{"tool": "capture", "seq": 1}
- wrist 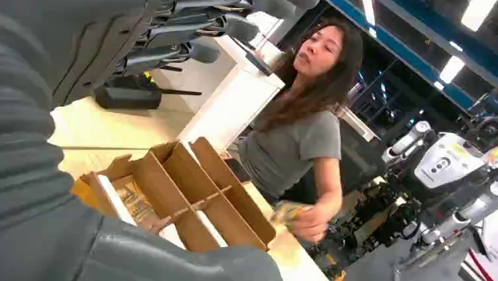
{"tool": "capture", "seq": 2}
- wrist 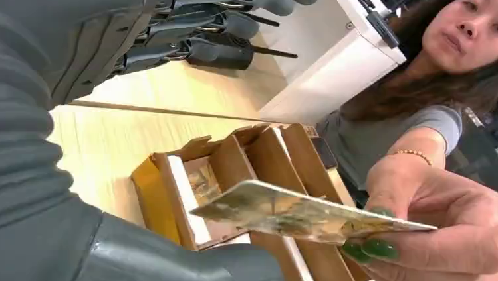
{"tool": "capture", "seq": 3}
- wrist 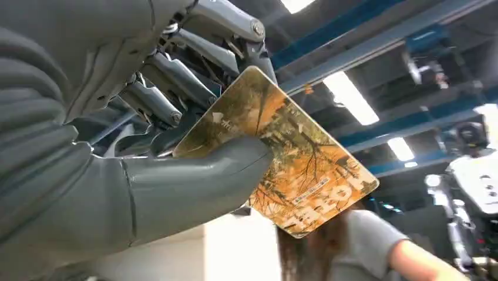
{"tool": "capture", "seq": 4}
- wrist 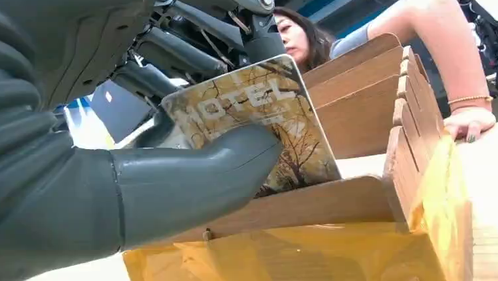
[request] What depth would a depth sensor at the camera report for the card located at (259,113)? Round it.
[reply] 11 cm.
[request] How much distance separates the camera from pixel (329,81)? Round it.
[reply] 23 cm.
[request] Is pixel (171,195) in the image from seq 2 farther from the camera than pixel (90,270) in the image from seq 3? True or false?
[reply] False.
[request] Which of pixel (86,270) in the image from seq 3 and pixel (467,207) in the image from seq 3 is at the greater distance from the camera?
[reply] Pixel (467,207) in the image from seq 3.
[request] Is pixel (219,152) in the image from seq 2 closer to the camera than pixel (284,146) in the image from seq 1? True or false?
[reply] True.
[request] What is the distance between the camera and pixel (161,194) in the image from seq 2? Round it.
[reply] 30 cm.
